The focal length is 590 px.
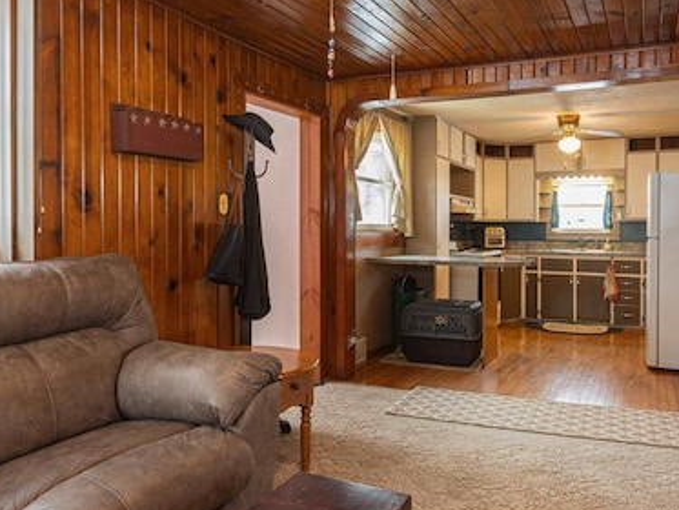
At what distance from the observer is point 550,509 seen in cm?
234

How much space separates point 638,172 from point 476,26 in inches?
171

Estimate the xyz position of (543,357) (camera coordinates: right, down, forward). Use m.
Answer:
(1.90, 0.96, 5.24)

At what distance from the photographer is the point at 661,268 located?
443 centimetres

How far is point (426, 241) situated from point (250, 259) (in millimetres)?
2892

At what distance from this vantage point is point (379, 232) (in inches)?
221

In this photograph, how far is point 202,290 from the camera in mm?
3511

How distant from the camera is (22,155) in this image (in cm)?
262

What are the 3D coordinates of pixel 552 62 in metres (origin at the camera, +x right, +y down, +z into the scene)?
(1.42, -1.28, 3.78)

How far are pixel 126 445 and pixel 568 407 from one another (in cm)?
283

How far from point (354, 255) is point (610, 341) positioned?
10.4ft

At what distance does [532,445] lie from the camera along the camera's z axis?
10.1 feet

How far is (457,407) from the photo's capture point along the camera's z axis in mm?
3803

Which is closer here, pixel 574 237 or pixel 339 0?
pixel 339 0

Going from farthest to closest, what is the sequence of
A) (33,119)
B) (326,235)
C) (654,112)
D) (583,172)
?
(583,172), (654,112), (326,235), (33,119)

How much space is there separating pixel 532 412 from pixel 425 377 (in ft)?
3.74

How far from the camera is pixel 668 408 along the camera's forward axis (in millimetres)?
3589

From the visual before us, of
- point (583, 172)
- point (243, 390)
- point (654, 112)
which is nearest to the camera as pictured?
point (243, 390)

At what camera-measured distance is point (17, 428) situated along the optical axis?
196cm

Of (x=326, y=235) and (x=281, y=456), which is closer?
(x=281, y=456)

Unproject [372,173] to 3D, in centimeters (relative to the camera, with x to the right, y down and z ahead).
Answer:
(33, -76, 560)

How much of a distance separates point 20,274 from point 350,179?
2.74m

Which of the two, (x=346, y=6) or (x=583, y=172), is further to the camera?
(x=583, y=172)
